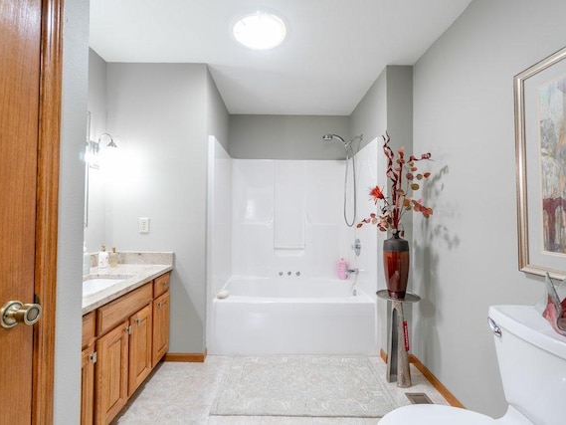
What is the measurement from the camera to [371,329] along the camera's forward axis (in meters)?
2.55

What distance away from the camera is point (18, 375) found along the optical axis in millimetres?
720

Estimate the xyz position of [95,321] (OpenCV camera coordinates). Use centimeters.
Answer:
(-93, 54, 144)

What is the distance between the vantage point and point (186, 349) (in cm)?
238

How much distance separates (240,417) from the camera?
175 centimetres

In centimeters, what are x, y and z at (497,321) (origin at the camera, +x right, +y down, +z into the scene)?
(81, 41, 111)

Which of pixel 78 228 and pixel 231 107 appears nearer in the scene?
pixel 78 228

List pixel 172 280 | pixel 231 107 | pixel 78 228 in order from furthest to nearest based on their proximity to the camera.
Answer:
pixel 231 107 > pixel 172 280 > pixel 78 228

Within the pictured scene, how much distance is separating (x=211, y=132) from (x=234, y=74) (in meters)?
0.56

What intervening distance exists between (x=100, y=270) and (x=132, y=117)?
49.2 inches

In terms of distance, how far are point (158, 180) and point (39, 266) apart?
5.69 feet

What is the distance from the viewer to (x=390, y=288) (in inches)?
81.3

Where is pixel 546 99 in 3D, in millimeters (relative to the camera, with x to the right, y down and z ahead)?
(1123, -483, 1249)

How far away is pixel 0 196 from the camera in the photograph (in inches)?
26.7

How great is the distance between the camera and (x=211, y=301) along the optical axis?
2528 mm

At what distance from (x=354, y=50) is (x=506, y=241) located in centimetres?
169

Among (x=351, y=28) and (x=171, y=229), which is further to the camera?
(x=171, y=229)

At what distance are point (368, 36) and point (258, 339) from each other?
254 cm

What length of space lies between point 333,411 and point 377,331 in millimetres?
902

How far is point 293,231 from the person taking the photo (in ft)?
12.0

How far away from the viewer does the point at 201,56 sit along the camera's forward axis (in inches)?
91.4

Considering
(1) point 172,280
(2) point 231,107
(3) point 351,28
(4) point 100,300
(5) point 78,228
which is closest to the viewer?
(5) point 78,228

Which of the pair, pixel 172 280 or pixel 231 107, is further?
pixel 231 107
